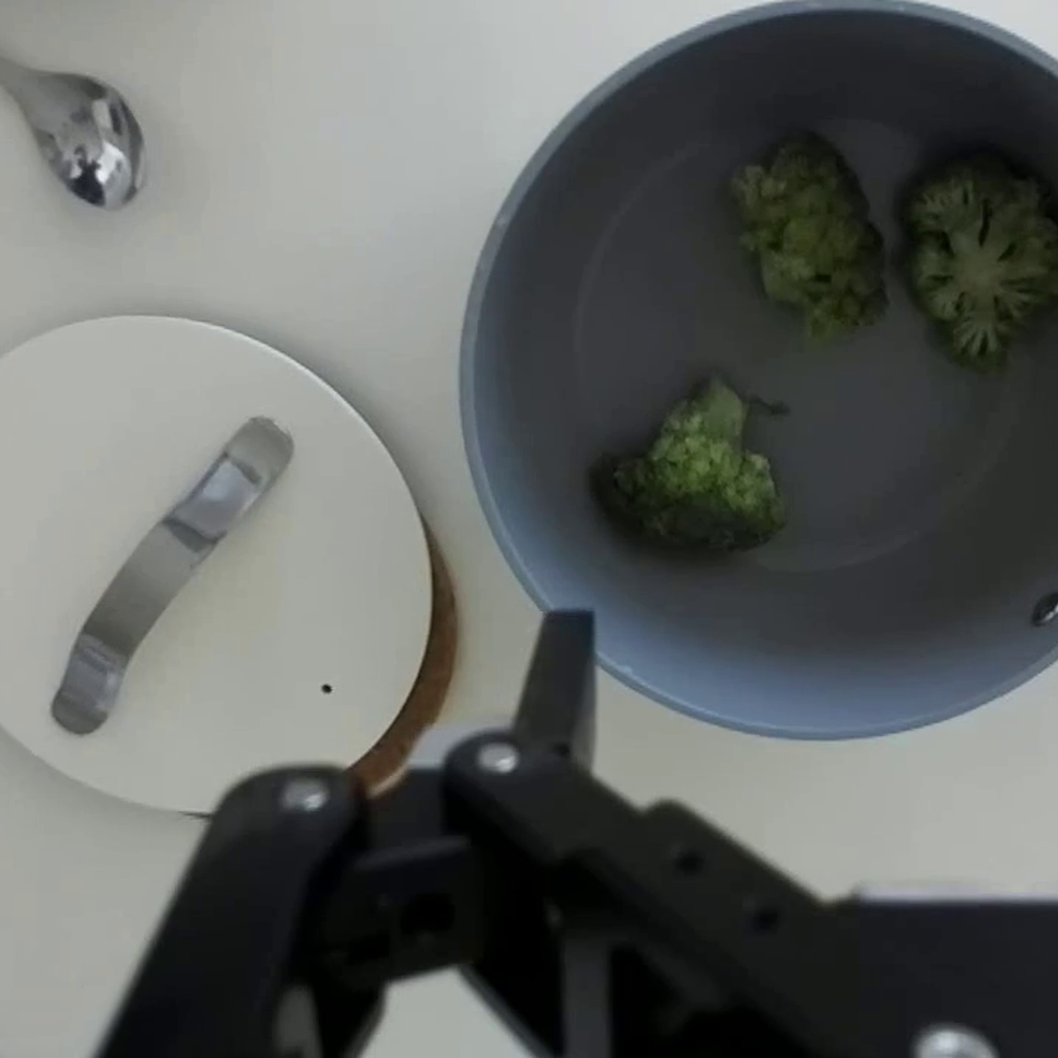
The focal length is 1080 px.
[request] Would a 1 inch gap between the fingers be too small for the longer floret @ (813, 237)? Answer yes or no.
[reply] yes
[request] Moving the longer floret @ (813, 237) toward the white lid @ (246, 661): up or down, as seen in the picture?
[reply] down
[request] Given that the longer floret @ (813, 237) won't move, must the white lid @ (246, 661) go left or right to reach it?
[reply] right
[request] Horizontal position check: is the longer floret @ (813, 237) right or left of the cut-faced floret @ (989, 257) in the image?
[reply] left
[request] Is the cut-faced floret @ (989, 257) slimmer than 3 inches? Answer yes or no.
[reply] yes
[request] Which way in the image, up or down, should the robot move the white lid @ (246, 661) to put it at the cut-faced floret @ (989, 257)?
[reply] up
